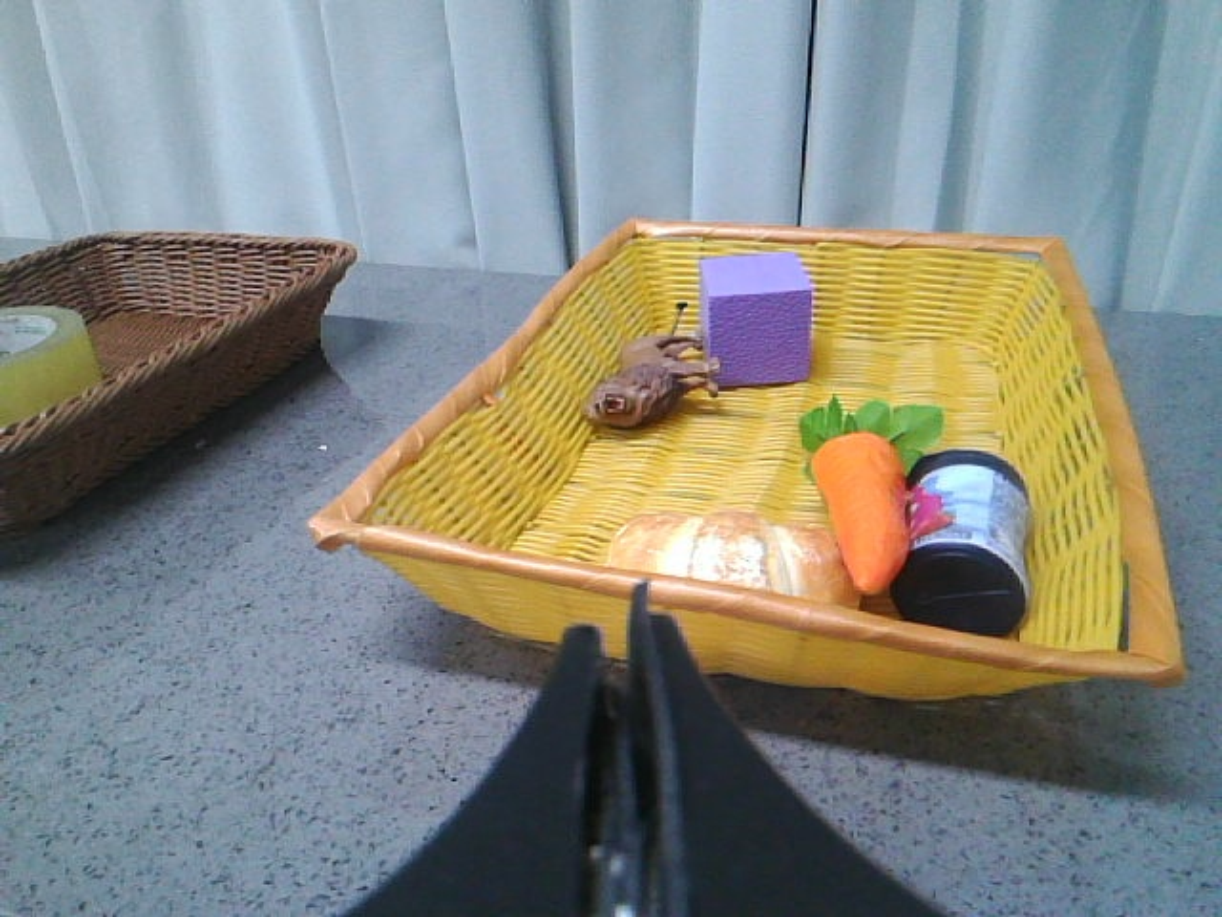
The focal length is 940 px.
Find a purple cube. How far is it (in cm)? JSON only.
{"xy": [757, 297], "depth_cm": 53.6}
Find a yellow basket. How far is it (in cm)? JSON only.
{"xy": [499, 501], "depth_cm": 44.2}
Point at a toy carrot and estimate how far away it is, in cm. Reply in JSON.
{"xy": [863, 449], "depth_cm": 40.8}
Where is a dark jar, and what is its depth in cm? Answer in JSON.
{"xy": [961, 581], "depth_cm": 34.6}
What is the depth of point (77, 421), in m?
0.45
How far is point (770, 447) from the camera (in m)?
0.51
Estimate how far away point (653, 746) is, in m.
0.09
